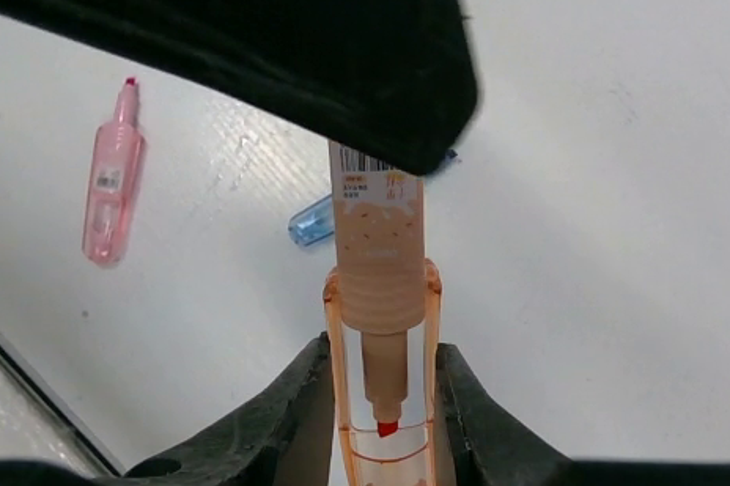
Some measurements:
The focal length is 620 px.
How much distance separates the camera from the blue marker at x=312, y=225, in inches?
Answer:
14.8in.
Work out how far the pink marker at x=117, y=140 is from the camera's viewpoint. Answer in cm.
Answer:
37.6cm.
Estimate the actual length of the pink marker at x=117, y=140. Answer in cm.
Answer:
11.9cm.
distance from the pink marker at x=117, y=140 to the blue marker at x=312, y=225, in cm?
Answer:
13.1cm.
